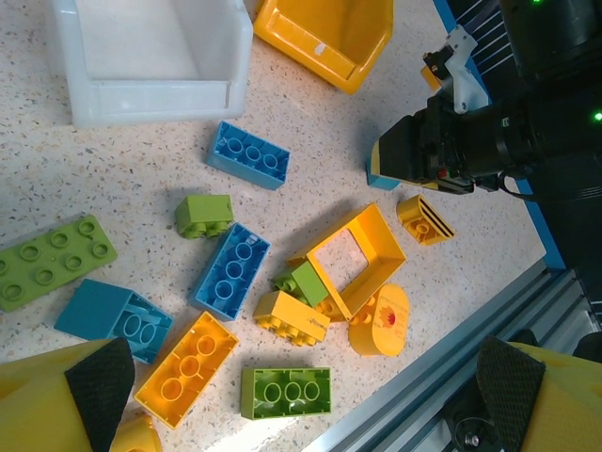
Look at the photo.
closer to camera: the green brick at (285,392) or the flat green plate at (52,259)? the flat green plate
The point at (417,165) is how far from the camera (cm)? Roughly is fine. approximately 32 cm
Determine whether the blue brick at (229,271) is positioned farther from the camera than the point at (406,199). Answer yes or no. no
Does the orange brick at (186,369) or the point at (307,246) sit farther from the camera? the point at (307,246)
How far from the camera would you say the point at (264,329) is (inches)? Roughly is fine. approximately 11 in
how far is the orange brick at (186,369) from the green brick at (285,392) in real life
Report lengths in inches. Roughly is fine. approximately 3 in
